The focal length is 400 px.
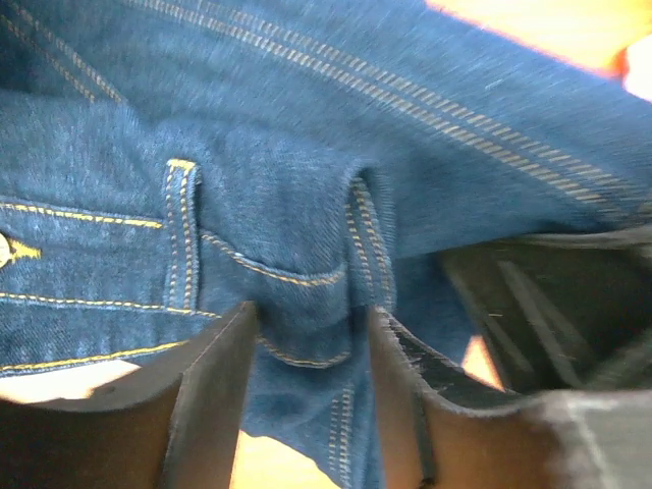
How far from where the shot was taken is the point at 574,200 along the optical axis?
0.347ft

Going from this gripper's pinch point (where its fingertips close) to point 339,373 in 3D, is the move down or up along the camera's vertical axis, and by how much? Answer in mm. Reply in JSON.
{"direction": "down", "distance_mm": 26}

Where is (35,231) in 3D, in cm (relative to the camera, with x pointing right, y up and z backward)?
(-10.4, 0.6, -13.7)

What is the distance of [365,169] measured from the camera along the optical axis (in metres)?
0.13

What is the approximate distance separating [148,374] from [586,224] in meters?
0.12

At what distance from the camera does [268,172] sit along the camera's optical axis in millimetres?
133

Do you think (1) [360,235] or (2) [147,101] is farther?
(2) [147,101]

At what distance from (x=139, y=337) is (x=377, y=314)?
9.6 cm

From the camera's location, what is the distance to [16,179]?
134 mm

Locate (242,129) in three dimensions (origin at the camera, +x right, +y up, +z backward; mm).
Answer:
(-32, 42, -140)

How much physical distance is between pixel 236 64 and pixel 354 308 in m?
0.11

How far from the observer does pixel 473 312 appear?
14.2 centimetres

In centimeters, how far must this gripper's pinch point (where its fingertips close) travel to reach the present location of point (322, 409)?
5.2

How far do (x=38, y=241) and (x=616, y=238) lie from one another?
0.588 feet

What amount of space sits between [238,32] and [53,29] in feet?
0.28

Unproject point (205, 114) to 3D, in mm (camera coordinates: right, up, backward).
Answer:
(-54, 56, -166)

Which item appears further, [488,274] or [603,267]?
[488,274]

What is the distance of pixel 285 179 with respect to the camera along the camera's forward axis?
0.13m

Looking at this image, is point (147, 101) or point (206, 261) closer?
point (206, 261)

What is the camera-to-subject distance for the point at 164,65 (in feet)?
0.55

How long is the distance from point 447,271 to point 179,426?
0.11 m

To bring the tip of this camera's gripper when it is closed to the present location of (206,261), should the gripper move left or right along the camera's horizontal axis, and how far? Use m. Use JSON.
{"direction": "left", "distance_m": 0.038}

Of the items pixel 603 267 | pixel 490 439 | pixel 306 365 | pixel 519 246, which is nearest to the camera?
pixel 490 439

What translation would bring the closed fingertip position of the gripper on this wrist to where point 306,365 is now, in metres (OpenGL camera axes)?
(-0.002, -0.022, -0.009)

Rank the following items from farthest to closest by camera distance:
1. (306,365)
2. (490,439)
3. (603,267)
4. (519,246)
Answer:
(306,365) → (519,246) → (603,267) → (490,439)

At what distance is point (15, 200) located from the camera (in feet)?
0.44

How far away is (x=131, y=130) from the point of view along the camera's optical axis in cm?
14.0
